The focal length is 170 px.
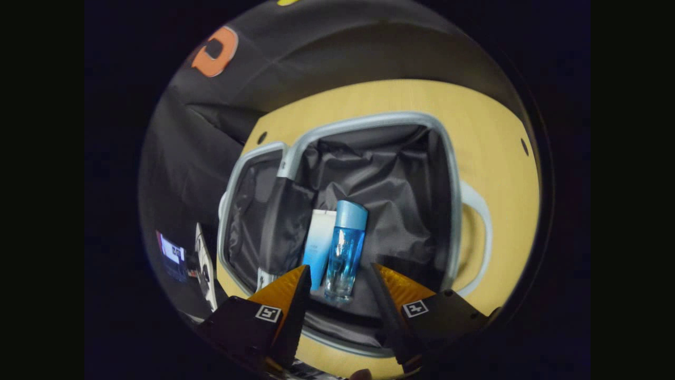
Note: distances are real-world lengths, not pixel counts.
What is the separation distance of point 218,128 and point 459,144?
0.681 m

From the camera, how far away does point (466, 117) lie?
21.9cm

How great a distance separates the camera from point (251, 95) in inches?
15.02

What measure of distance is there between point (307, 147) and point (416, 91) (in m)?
0.296

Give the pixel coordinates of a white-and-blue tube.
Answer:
(318, 248)

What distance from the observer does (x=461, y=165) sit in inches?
8.57

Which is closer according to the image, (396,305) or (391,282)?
(396,305)

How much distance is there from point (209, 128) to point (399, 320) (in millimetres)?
691

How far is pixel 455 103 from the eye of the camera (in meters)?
0.232

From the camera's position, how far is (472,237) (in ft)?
0.626

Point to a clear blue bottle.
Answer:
(344, 250)

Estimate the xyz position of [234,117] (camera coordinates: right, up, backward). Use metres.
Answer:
(-0.341, 0.336, -0.439)

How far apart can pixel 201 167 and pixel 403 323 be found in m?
0.834

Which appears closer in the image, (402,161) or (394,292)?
(394,292)

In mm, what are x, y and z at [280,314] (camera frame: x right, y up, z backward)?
(-28, -63, -69)

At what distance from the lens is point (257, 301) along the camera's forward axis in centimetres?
8.3

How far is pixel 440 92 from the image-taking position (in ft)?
0.820

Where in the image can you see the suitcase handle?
(489,236)

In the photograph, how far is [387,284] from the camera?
10.5 cm

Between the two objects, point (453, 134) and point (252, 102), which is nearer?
point (453, 134)
